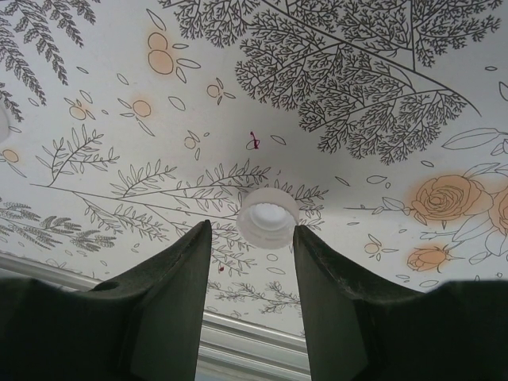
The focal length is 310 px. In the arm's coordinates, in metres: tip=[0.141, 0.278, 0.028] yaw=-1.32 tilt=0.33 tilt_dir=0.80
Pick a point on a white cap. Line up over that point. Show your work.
White cap: at (268, 217)
Spot straight below the gripper: (254, 219)
Error right in the image ≈ 0.006 m
Error up in the image ≈ 0.000 m
Image right, in the arm's axes = (cos(yaw), sin(yaw)) = (cos(-1.32), sin(-1.32)) = (0.248, -0.969)
Image up, in the arm's axes = (-sin(yaw), cos(yaw)) = (0.969, 0.248)
Move = error right × image right + error up × image up = 0.006 × (0.248, -0.969) + 0.000 × (0.969, 0.248) = (0.001, -0.006) m
New position = tip + move = (0.141, 0.278) + (0.001, -0.006) = (0.142, 0.272) m
Length of the move = √(0.001² + (-0.006)²) = 0.006 m
Lined up before the move (within 0.02 m)? 0.006 < 0.02, so yes
